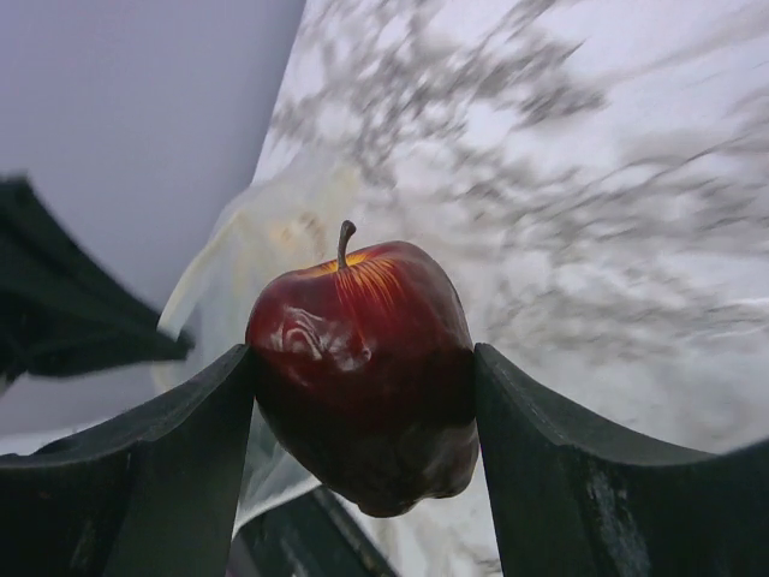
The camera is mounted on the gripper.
the dark red toy apple at (x=358, y=335) width (real) ... 66 mm.
